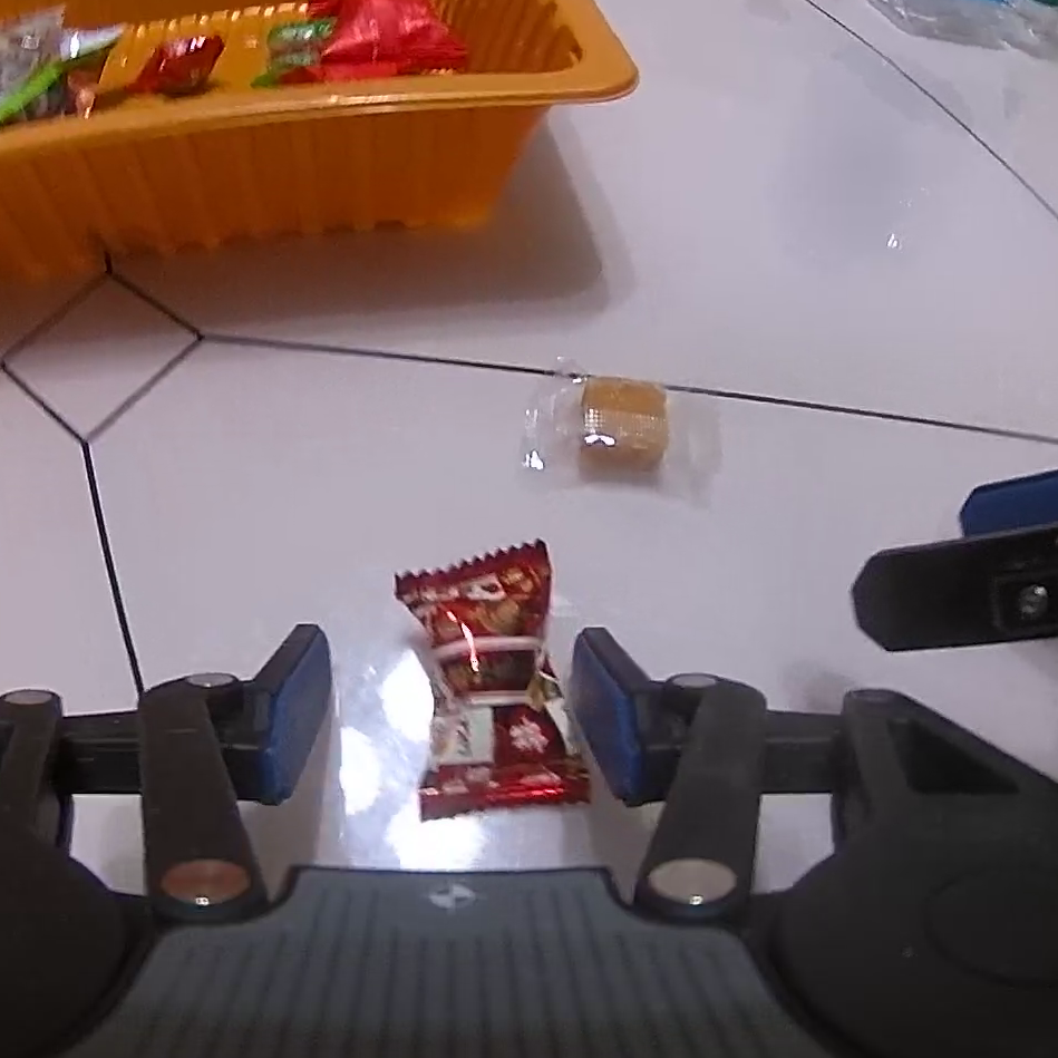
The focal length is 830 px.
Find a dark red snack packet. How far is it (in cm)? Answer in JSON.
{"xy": [500, 739], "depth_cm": 14.9}
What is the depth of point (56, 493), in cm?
19.4
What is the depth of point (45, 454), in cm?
20.0
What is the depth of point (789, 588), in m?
0.187
